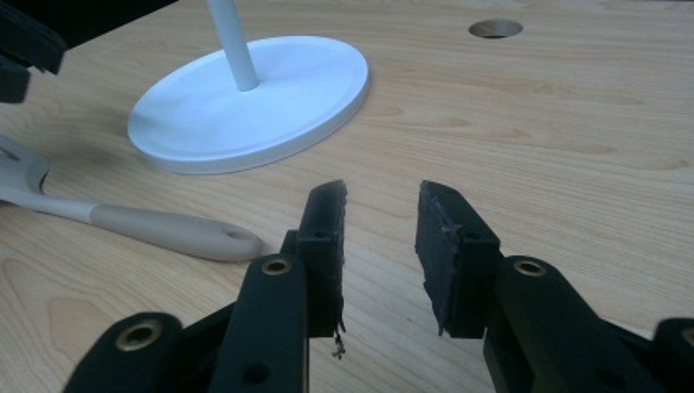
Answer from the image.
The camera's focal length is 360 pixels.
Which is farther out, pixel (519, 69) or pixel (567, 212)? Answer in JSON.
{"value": "pixel (519, 69)"}
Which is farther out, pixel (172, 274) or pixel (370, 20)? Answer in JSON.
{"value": "pixel (370, 20)"}
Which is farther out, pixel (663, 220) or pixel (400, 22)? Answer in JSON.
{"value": "pixel (400, 22)"}
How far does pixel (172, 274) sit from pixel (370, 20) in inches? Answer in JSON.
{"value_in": 13.8}
